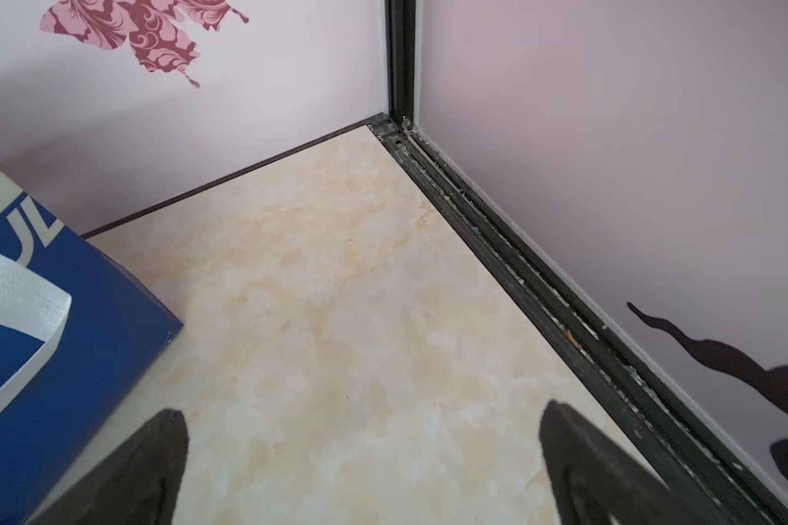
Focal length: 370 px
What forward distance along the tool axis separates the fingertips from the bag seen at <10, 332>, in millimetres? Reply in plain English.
It's 86 millimetres.

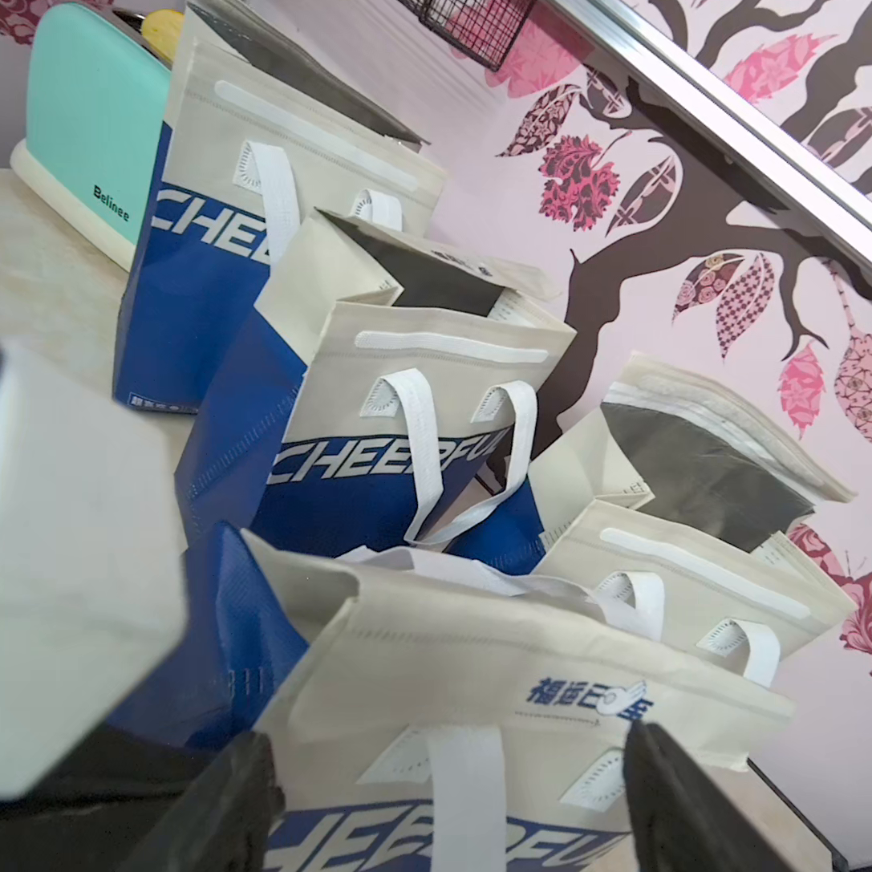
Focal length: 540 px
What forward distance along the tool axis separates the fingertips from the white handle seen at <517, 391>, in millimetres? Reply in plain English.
It's 269 millimetres.

